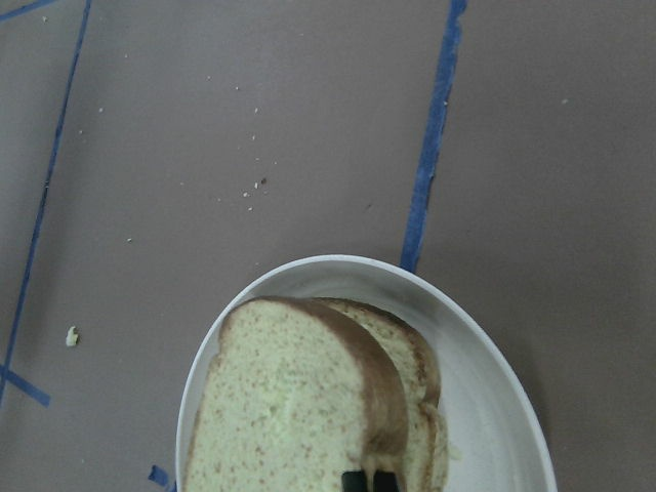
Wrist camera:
The spot at pixel column 569, row 333 lies at roughly 19.5 cm from the camera.
The spot at pixel column 440, row 24 has a depth from the camera of 25.1 cm.
In this image, the depth of the spot at pixel column 181, row 331 is roughly 32.9 cm.
The spot at pixel column 429, row 260 is at a depth of 23.4 cm.
The distance from the camera to the spot at pixel column 186, row 329 comes out to 32.7 cm.
